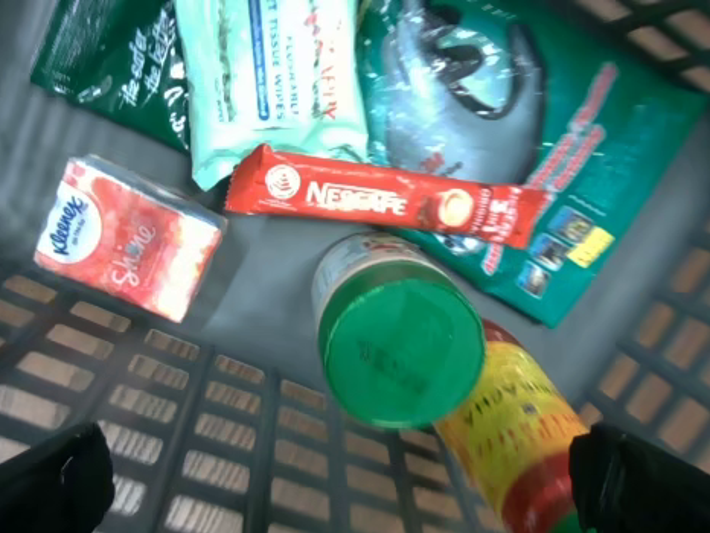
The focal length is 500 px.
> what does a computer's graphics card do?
it handles the work of drawing images and video for the screen.
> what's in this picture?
a dark plastic basket or crate holding a few packaged goods, including a red nescafe stick, a kleenex tissue pack, wipes, green packets and two containers with green lids or caps.
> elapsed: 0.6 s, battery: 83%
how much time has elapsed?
0.6 seconds have elapsed.
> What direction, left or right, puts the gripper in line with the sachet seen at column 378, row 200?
right
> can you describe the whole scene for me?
the camera looks down into a dark crate with slotted sides, with two black gripper fingers showing at the bottom corners. a red nescafe stick lies across the middle near a pack of wipes and shiny green packets, with a small red and white kleenex pack off to the left. below the stick there's a container with a round green lid, next to a yellow and red bottle.
